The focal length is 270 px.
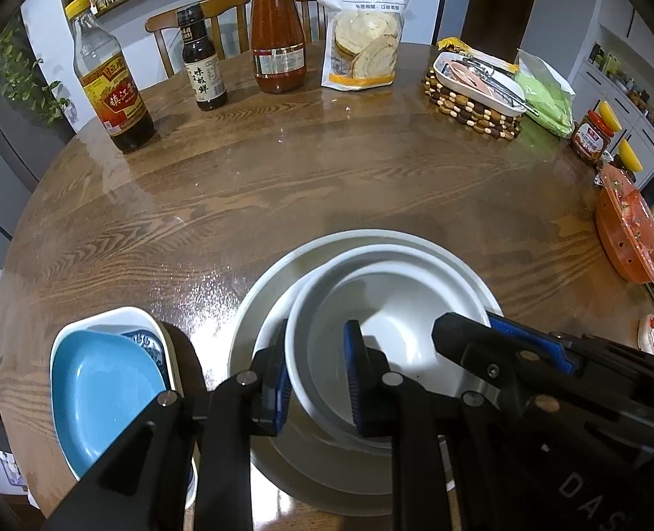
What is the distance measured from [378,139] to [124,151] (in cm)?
33.4

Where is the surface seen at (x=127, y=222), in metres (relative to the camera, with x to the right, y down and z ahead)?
(-0.202, -0.042, 0.211)

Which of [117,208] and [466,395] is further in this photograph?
[117,208]

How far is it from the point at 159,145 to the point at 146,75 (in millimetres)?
1168

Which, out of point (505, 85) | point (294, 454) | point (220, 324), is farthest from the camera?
point (505, 85)

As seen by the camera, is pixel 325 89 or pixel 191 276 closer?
pixel 191 276

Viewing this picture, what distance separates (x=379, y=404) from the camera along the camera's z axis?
72 mm

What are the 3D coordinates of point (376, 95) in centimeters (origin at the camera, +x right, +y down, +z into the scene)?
(6.7, -22.9, 30.1)

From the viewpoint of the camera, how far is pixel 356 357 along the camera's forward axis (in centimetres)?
9.2

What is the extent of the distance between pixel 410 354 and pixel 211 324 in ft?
0.437

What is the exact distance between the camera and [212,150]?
25.1 centimetres

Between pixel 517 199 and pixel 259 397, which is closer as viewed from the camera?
pixel 259 397

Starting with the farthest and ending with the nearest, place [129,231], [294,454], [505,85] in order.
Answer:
[505,85], [129,231], [294,454]

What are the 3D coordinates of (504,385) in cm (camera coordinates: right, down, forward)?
(5.4, 3.7, 6.2)

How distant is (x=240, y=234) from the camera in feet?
0.669

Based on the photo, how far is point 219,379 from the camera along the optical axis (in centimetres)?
15.5

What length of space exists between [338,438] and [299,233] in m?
0.154

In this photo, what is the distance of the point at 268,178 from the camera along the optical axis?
9.04 inches

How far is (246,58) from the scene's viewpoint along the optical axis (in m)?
0.379

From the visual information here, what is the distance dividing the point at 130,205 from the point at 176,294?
133mm

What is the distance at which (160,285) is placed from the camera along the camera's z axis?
184mm

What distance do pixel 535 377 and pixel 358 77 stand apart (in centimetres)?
35.7

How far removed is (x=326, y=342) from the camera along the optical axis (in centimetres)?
11.8
